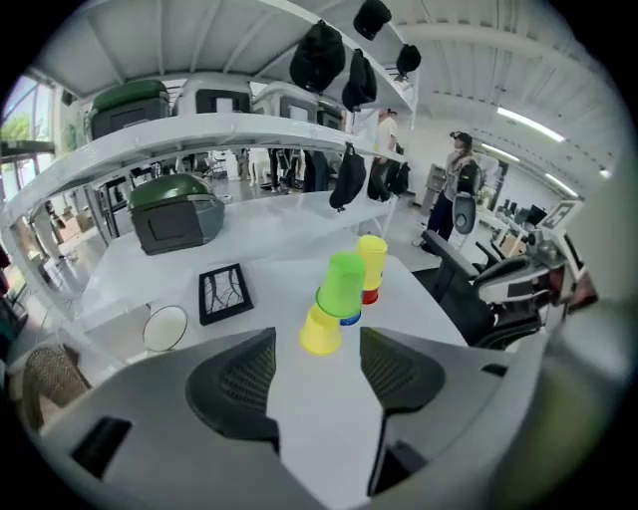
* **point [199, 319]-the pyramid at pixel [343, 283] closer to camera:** pyramid at pixel [343, 283]
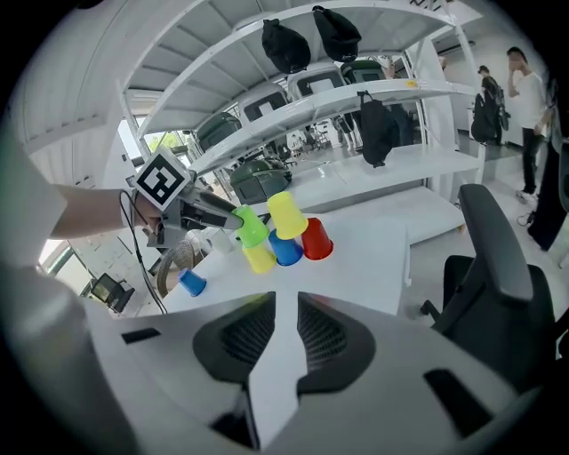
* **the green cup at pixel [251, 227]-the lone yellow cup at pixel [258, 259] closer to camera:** green cup
